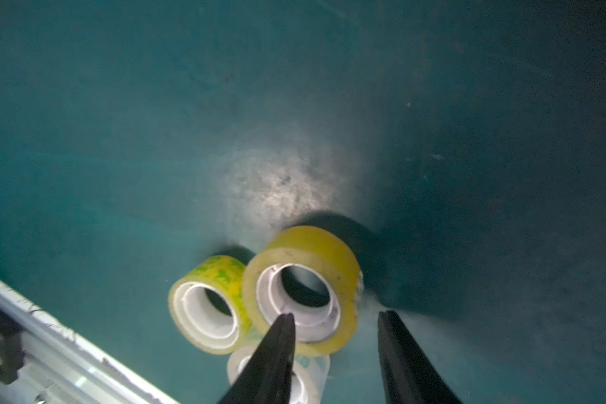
### I need the offset from my fingertips to the green-printed roll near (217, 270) along my own left/right, up/down and forward/back axes.
left by 53 mm, then up by 11 mm, then forward by 22 mm

